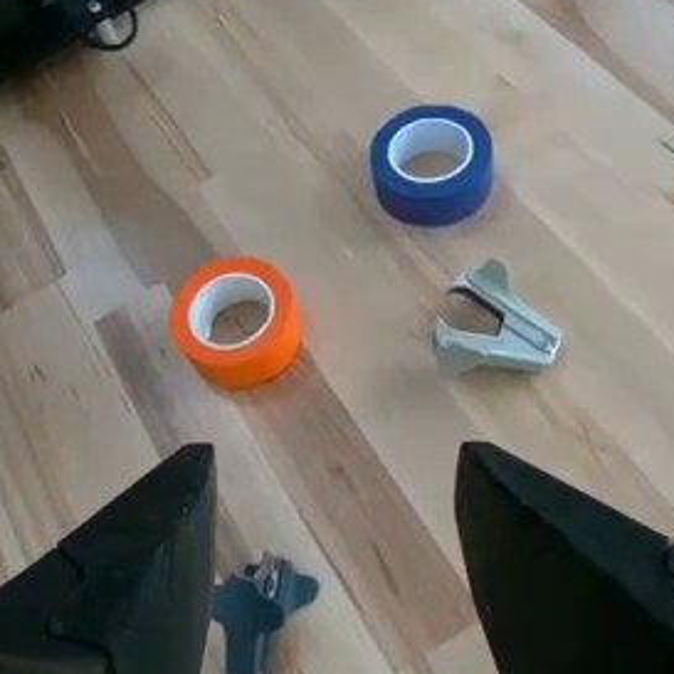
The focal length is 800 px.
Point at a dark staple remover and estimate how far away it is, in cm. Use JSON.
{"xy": [257, 611], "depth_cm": 30.7}
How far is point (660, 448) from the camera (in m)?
0.34
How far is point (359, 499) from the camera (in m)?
0.36
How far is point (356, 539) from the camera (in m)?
0.35
